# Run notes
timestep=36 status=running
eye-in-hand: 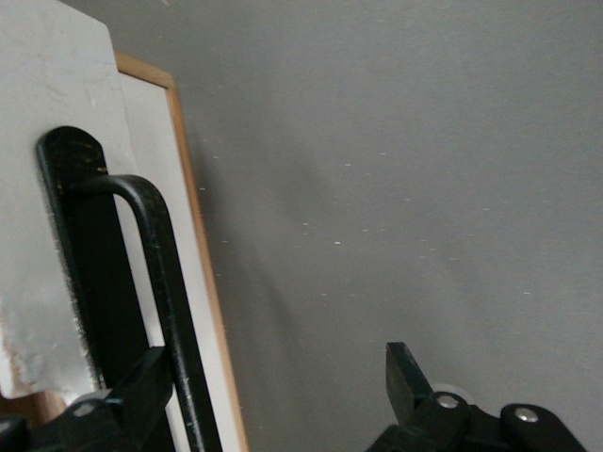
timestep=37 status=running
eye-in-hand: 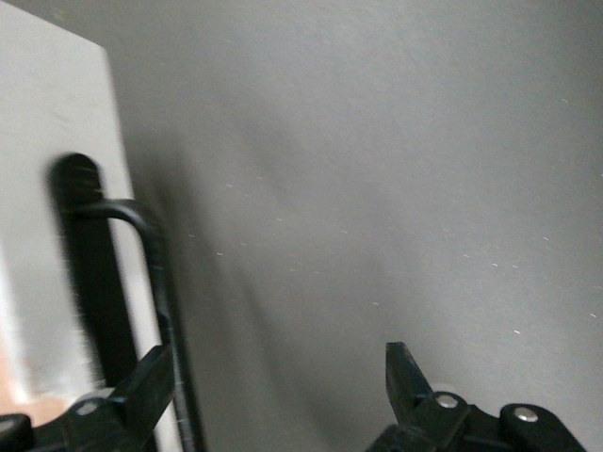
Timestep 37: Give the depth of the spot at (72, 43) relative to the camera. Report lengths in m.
0.159 m or so.
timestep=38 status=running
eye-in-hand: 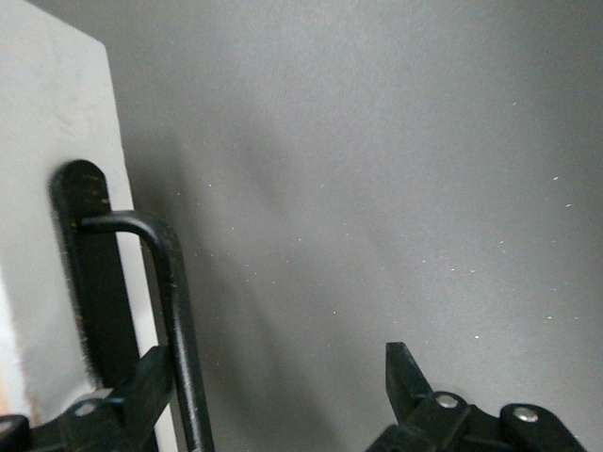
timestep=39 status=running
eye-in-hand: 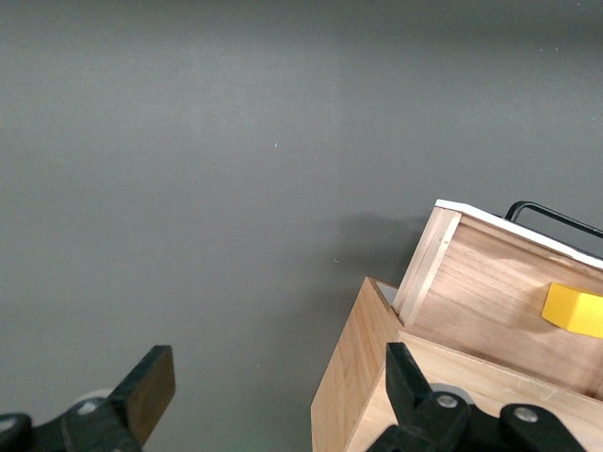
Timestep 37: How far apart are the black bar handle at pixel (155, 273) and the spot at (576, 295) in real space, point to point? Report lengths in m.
I'd say 0.308 m.
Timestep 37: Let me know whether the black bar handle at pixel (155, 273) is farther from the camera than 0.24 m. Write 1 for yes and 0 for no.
0
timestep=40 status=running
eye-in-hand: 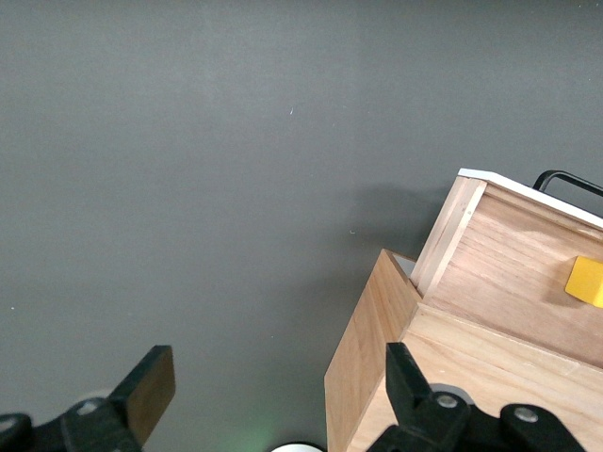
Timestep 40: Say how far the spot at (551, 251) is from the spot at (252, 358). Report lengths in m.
I'd say 0.486 m.
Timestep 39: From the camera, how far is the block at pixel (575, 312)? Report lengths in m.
The block at pixel (575, 312) sits about 0.420 m away.
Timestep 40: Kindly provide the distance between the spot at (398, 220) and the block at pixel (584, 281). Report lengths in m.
Best guess: 0.246 m.
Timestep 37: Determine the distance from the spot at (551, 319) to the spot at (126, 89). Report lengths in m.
It comes to 0.393 m.
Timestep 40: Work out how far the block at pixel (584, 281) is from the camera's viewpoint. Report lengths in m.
It's 0.425 m away.
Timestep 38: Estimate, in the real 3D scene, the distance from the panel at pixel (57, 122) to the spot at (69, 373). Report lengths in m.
It's about 0.095 m.
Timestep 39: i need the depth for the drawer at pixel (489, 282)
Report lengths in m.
0.464 m from the camera.
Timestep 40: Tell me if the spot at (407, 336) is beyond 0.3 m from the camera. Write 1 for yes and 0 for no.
1
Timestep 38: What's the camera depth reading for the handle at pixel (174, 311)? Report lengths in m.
0.140 m or so.
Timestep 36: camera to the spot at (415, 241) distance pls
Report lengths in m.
It's roughly 0.270 m from the lens.
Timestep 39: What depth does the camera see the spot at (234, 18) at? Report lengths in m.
Roughly 0.522 m.
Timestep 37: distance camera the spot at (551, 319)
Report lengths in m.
Maybe 0.291 m.
